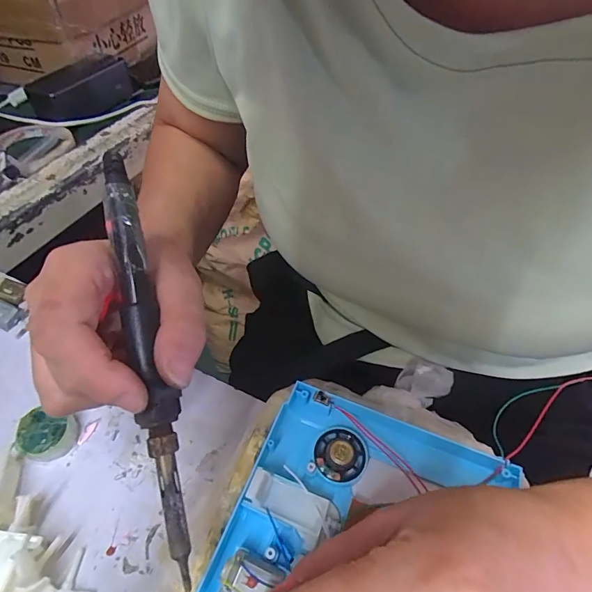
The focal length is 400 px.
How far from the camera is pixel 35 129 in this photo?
51.5cm

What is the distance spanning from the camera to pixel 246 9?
0.219 meters

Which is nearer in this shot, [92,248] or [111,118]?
[92,248]

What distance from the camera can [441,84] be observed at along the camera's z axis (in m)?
0.179

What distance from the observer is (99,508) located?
0.793 ft

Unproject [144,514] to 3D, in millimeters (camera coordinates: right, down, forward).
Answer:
(-90, 130, 240)

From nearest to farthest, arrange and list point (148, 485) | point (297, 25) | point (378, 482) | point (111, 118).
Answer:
point (297, 25)
point (378, 482)
point (148, 485)
point (111, 118)

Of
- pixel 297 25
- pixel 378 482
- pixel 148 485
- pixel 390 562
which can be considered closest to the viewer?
pixel 390 562

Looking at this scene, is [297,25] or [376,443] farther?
[376,443]

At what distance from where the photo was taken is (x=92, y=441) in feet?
0.881

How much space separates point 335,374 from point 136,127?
394mm

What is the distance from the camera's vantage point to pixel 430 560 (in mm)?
114

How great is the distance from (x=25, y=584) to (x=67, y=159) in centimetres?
41.0

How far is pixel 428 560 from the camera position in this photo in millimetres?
115

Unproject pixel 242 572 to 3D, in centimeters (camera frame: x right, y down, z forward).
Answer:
(-2.4, 12.4, 18.2)

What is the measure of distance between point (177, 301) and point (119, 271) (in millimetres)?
30

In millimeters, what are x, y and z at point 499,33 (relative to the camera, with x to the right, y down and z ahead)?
(78, -102, 156)

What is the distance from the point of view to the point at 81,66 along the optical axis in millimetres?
535

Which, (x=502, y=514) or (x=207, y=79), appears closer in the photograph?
(x=502, y=514)

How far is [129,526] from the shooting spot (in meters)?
0.236

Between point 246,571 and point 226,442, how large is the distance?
0.093 metres

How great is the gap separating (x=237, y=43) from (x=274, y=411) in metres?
0.219

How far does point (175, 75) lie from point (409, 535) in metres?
0.323
